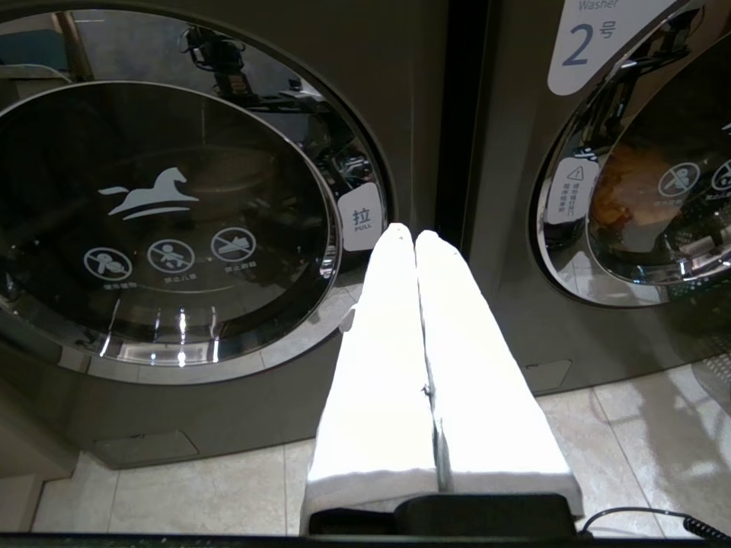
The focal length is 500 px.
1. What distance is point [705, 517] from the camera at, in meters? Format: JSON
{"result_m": 0.89}
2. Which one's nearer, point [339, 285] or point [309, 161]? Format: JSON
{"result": "point [309, 161]"}
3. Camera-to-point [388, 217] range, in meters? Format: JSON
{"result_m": 0.63}
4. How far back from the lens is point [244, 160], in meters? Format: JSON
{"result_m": 0.54}
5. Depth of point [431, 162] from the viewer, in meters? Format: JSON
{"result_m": 0.61}
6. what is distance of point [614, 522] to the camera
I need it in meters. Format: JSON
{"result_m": 0.89}
